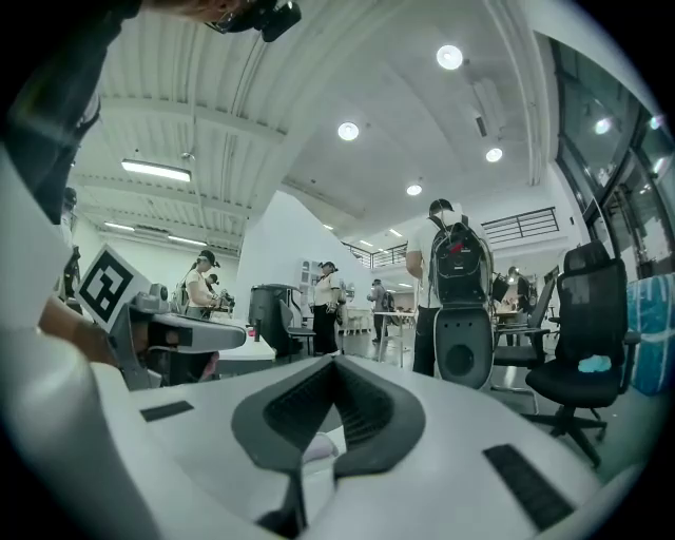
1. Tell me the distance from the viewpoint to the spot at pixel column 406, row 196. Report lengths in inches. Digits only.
227.1
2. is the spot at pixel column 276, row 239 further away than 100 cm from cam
Yes.
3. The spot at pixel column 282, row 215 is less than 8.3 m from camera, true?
Yes.
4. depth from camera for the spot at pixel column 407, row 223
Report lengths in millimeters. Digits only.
6929
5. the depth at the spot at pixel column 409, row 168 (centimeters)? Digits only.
444.3
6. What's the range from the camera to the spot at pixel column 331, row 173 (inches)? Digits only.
195.4
